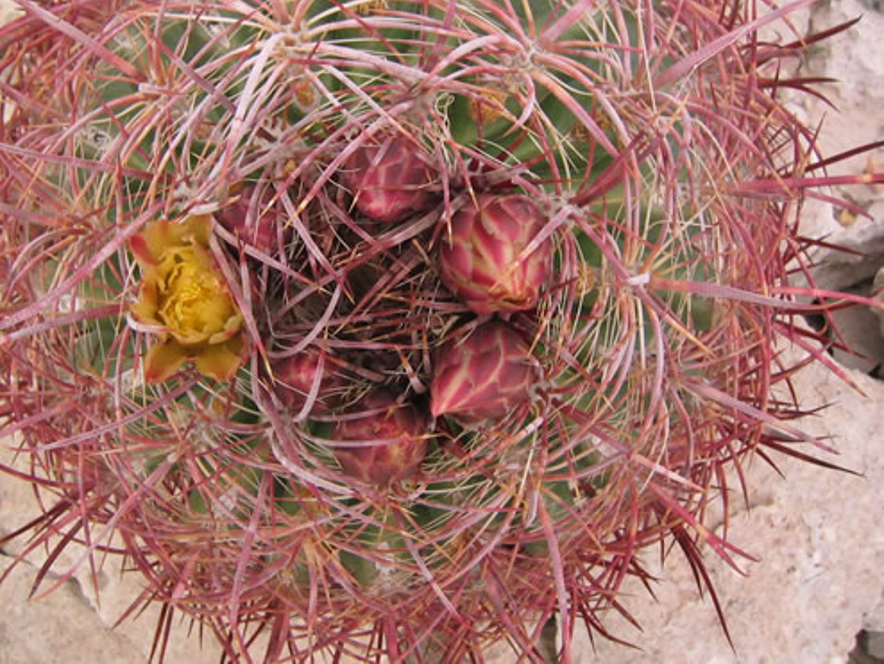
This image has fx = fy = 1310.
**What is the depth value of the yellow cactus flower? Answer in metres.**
About 0.379 m.

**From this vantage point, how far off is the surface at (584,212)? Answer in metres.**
About 0.399 m.

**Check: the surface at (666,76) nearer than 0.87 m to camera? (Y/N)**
Y.

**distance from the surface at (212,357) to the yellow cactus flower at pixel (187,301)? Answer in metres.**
About 0.021 m.

